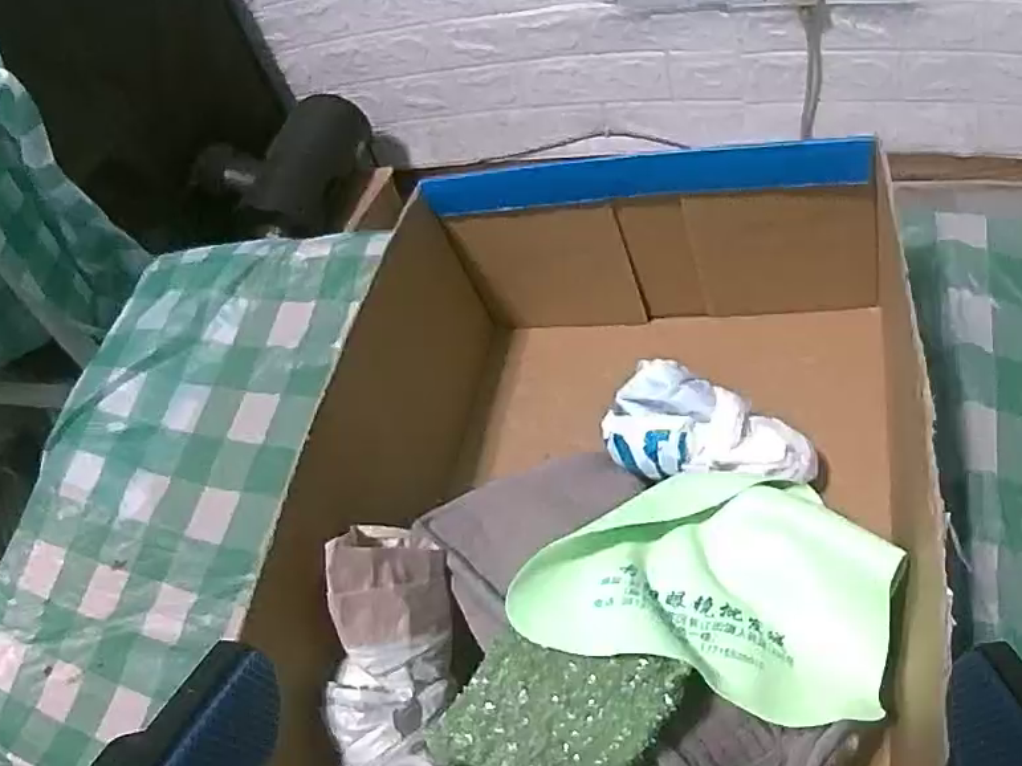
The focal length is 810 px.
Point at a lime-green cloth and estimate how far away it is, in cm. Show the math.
Location: (728, 574)
Endpoints: (574, 531), (888, 637)
Apparent size = sqrt((888 - 574)^2 + (637 - 531)^2) = 331 px
True size ≈ 11.6 cm
Depth = focal length * true size / apparent size = 810 * 11.6 / 331 = 28.4 cm
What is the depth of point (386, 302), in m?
0.362
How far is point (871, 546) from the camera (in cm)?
26.3
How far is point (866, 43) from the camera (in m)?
0.848
